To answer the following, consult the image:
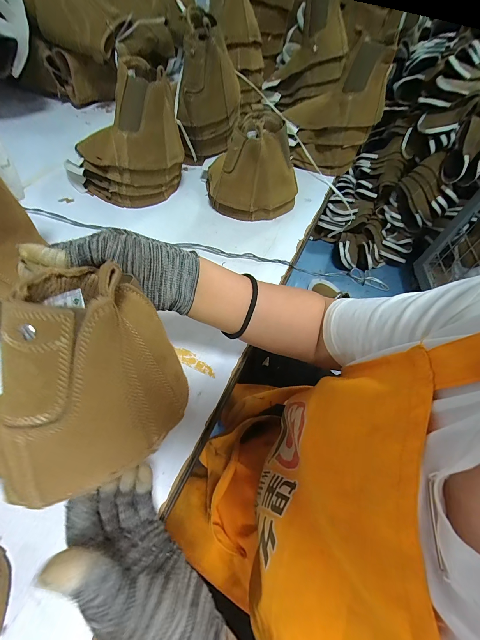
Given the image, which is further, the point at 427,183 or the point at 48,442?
the point at 427,183

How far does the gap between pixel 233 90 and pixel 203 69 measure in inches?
4.36

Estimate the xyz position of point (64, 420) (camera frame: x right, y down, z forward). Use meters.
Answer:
(-0.109, 0.062, 0.171)

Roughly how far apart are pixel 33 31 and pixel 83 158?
1.577 ft

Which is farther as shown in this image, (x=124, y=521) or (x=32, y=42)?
(x=32, y=42)

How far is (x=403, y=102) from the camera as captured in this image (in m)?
1.490

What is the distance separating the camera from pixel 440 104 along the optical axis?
1395 millimetres

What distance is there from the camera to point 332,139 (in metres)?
0.633

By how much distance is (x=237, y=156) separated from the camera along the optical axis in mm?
485

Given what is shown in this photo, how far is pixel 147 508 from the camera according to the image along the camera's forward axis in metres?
0.253

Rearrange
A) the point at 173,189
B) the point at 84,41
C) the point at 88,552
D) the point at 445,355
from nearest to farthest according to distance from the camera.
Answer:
the point at 88,552
the point at 445,355
the point at 173,189
the point at 84,41

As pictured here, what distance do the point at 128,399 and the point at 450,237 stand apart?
158.8cm

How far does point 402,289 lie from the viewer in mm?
1732

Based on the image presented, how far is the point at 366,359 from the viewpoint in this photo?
0.270m

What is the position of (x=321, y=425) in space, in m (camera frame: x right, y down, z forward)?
(0.078, 0.101, 0.265)

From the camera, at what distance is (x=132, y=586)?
0.174m

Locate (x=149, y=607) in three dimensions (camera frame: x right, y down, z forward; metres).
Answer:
(-0.056, 0.178, 0.170)

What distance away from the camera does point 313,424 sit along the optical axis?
10.82 inches

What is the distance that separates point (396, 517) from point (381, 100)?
0.782 m

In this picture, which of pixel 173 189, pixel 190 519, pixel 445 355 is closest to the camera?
pixel 445 355

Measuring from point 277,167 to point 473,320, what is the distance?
1.396 feet

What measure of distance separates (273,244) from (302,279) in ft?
3.502

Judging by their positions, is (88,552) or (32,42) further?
(32,42)
